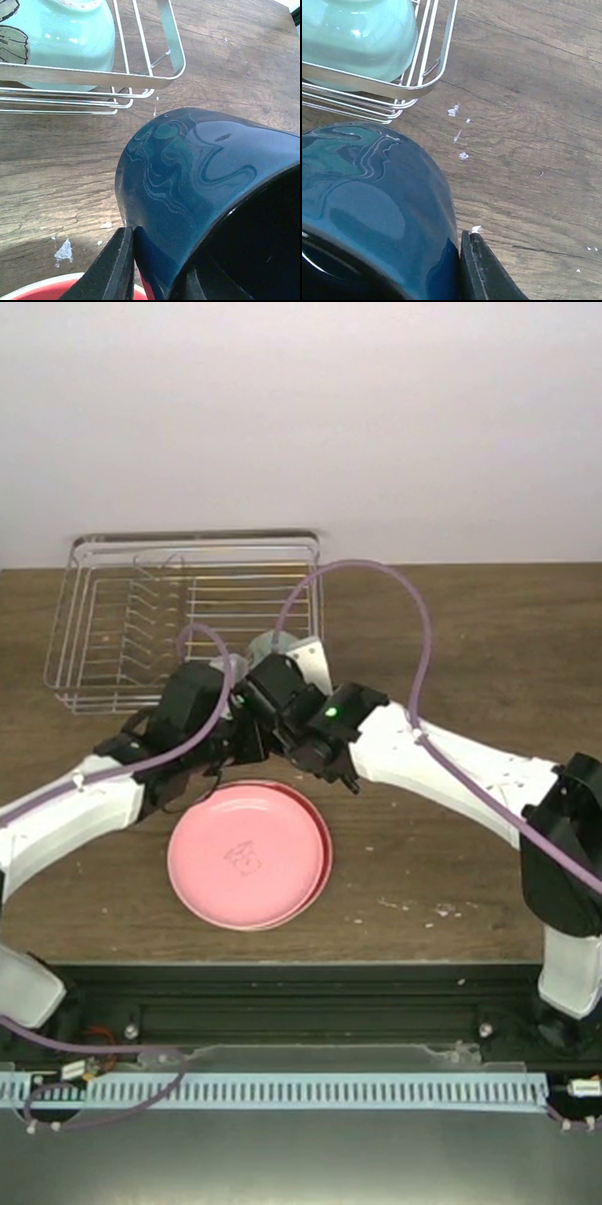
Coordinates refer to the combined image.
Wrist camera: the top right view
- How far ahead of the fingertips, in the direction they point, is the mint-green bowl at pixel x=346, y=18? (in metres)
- About 0.14 m.
